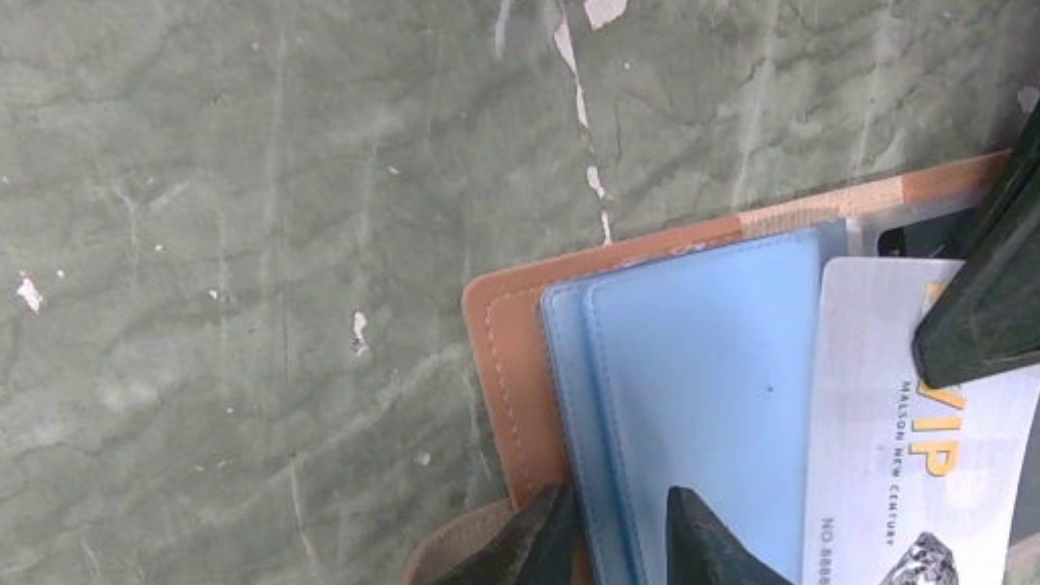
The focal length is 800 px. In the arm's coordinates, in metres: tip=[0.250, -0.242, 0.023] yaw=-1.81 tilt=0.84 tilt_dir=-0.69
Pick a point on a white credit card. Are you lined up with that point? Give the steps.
White credit card: pixel (914, 465)
Where the gripper would land, going straight down: (612, 495)
Error right in the image ≈ 0.070 m
Error up in the image ≈ 0.001 m
Image right, in the arm's axes = (cos(yaw), sin(yaw)) = (cos(-1.81), sin(-1.81)) = (-0.237, -0.972)
Image up, in the arm's axes = (-sin(yaw), cos(yaw)) = (0.972, -0.237)
Move = error right × image right + error up × image up = 0.070 × (-0.237, -0.972) + 0.001 × (0.972, -0.237) = (-0.016, -0.068) m
Target = tip + move = (0.250, -0.242) + (-0.016, -0.068) = (0.234, -0.310) m
Length of the move = √((-0.016)² + (-0.068)²) = 0.070 m
Lined up (within 0.02 m)? 0.070 ≥ 0.02, so no
